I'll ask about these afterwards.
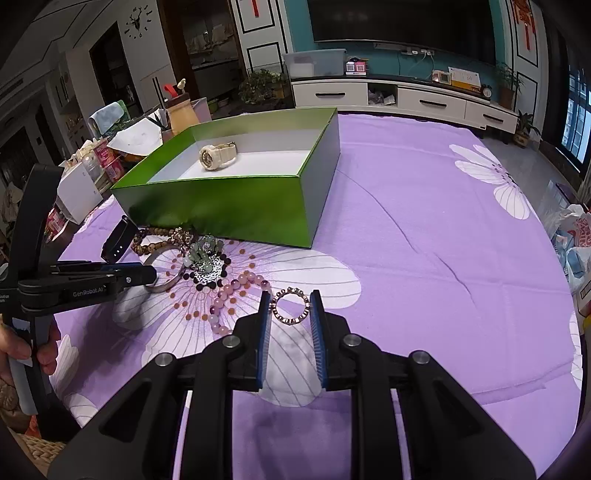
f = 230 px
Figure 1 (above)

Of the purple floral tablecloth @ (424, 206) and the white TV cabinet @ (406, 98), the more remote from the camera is the white TV cabinet.
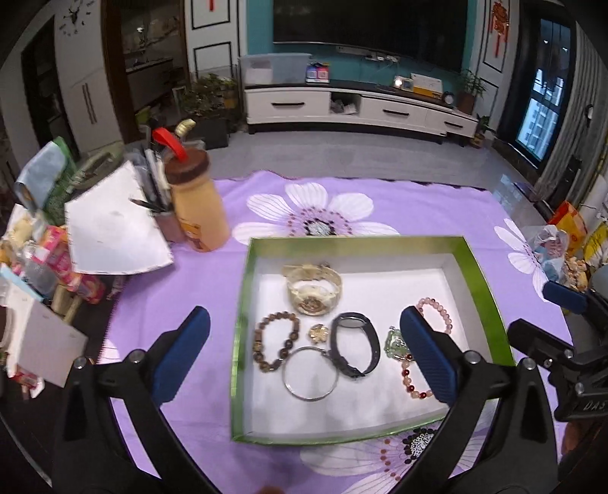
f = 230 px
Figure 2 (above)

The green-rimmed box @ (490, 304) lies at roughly 7.9in from the camera.
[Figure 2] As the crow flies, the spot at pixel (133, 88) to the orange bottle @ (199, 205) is 114.7in.
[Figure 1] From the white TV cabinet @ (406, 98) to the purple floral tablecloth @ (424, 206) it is 67.6in.
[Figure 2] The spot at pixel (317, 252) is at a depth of 10.7in.
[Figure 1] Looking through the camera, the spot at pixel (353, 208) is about 9.3in away.
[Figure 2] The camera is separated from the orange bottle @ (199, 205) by 11.0in.
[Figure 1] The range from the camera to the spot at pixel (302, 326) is 6.1in.
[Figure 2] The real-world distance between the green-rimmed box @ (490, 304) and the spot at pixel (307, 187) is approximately 14.3in.
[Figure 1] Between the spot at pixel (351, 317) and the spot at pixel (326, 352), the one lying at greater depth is the spot at pixel (351, 317).
